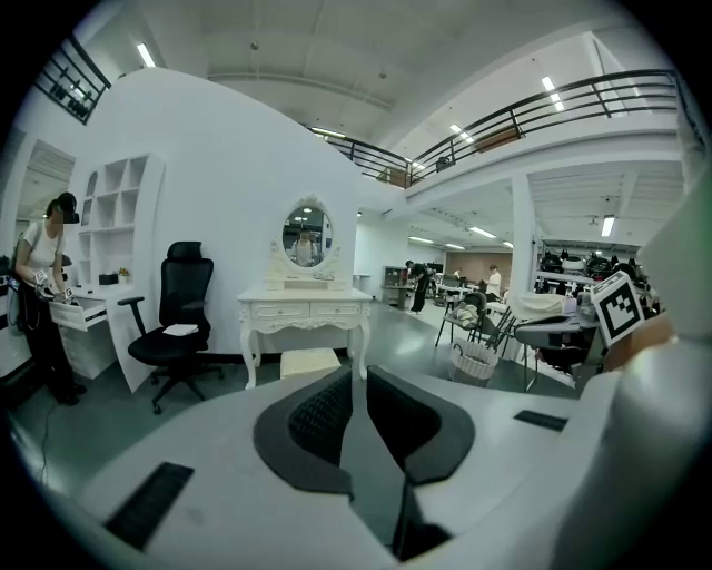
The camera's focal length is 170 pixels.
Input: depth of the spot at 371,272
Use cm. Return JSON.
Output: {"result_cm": 483.7}
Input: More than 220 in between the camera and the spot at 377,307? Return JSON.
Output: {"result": false}
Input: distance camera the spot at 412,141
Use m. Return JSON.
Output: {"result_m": 3.328}
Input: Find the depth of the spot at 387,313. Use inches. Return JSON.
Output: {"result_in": 150.4}
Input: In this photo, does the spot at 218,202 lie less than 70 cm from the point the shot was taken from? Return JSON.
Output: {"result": false}
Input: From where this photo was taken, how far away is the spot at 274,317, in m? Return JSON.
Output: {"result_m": 1.047}
